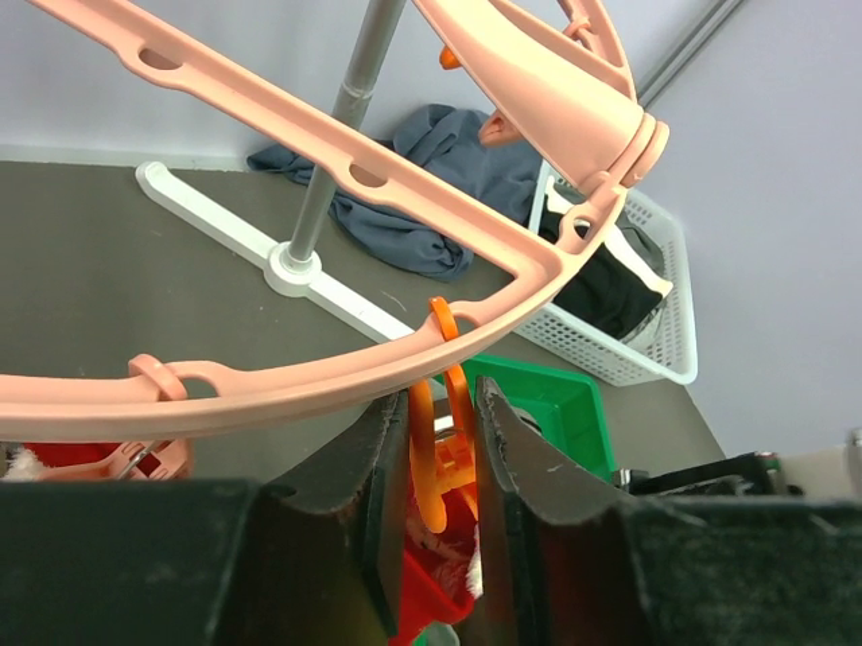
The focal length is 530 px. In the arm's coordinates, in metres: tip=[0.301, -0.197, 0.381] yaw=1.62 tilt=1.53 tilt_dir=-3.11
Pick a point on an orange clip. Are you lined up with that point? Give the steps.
Orange clip: pixel (445, 464)
Spot straight below the gripper: (441, 391)
Gap right in the picture ≈ -0.002 m
Gap up in the picture ≈ -0.025 m
Picture right, in the arm's axes = (cos(yaw), sin(yaw)) = (cos(1.62), sin(1.62)) = (-0.049, 0.999)
Picture up, in the arm's axes = (-sin(yaw), cos(yaw)) = (-0.999, -0.049)
Move = gap right × picture right + gap up × picture up = -0.002 × (-0.049, 0.999) + (-0.025) × (-0.999, -0.049) = (0.025, -0.001) m
Target = tip + move = (0.301, -0.197) + (0.025, -0.001) = (0.326, -0.198) m
Distance to move = √(0.025² + (-0.001)²) = 0.025 m
Lined up (within 0.02 m)? 0.025 ≥ 0.02, so no
